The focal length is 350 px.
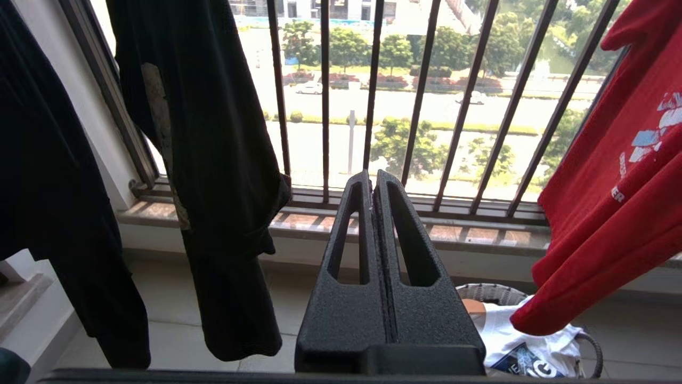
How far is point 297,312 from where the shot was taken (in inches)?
49.00

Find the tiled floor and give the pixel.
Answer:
(159, 310)

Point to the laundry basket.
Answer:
(488, 293)

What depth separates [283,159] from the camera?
44.42 inches
